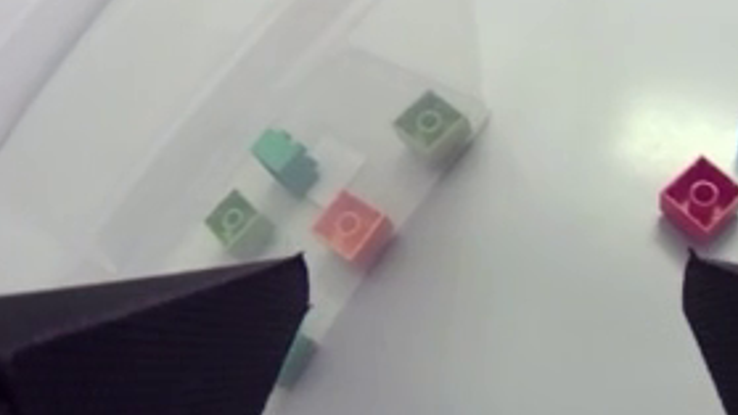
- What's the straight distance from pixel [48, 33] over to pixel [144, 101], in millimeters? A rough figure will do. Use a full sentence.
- Measured point to point, pixel [48, 33] and pixel [144, 101] are 74 mm apart.
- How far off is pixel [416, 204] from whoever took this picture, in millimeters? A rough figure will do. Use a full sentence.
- Pixel [416, 204] sits 336 mm from the camera.
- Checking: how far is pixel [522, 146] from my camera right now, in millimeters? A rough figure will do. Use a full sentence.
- The z-distance from the camera to pixel [522, 146] is 329 mm.
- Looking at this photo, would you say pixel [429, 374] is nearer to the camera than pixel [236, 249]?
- no
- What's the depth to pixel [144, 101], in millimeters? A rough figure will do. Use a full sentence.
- The distance from the camera to pixel [144, 101] is 341 mm.
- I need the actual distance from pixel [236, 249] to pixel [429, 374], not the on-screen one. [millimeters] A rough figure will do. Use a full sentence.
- From pixel [236, 249] to pixel [429, 374] it is 121 mm.
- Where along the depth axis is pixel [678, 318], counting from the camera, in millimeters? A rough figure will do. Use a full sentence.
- Pixel [678, 318] has a depth from the camera of 253 mm.
